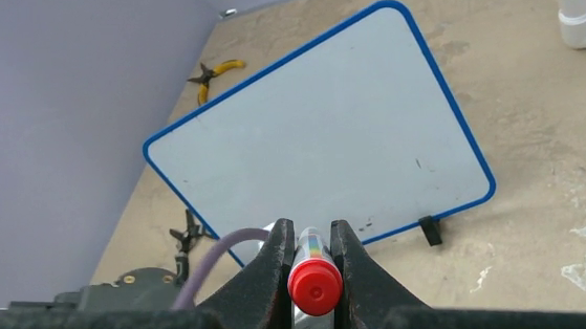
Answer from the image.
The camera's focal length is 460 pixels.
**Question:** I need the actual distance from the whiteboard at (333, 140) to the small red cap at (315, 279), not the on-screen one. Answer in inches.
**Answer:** Around 13.2 in

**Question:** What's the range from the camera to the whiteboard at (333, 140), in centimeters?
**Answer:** Around 41.9 cm

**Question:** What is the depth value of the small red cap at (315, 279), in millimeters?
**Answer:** Around 88 mm

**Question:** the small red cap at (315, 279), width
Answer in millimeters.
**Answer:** Around 10 mm

